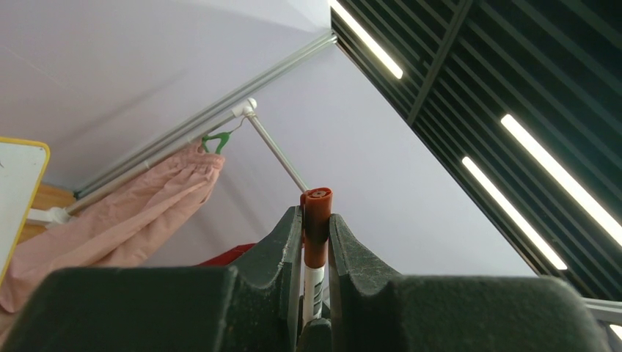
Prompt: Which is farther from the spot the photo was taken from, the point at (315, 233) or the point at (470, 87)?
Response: the point at (470, 87)

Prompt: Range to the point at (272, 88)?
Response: about 40.8 in

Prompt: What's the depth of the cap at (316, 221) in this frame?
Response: about 5.4 in

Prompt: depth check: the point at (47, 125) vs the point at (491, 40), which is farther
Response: the point at (491, 40)

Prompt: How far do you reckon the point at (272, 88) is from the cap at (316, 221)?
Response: about 37.9 in

